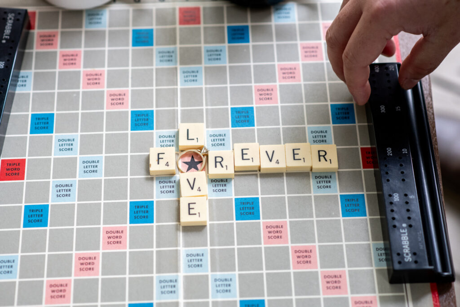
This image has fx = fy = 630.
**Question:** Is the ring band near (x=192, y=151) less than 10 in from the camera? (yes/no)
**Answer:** No

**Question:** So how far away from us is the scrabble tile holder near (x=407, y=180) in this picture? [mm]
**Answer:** It's roughly 445 mm from the lens.

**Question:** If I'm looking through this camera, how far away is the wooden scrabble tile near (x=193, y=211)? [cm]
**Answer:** About 44.6 cm from the camera.

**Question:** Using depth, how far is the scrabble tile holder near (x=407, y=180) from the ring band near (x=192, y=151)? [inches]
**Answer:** Best guess: 6.1 in.

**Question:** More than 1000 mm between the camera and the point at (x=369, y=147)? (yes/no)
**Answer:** No

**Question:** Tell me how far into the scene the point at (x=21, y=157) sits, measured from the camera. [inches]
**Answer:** About 18.3 in from the camera.

